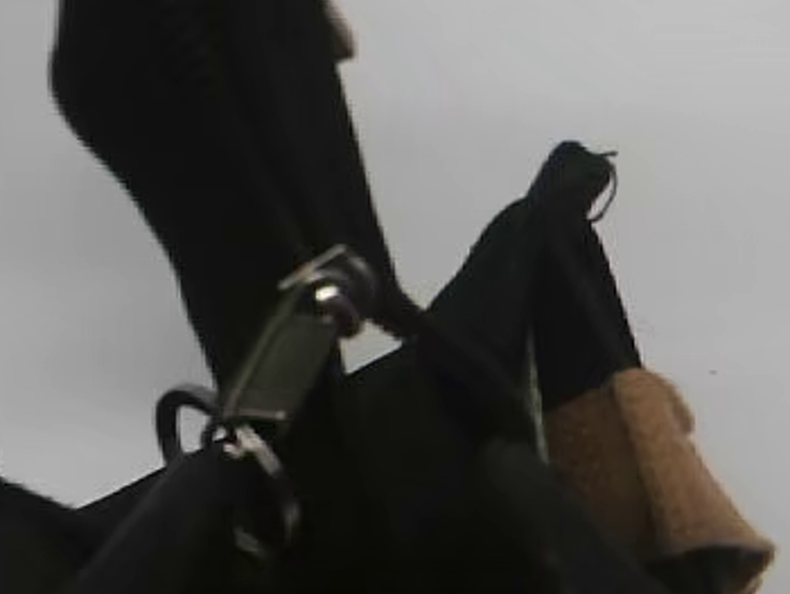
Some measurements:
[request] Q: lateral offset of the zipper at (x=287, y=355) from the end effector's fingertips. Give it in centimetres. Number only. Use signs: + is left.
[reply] 0.7
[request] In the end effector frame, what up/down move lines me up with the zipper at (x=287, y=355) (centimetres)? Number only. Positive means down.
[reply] -2.2
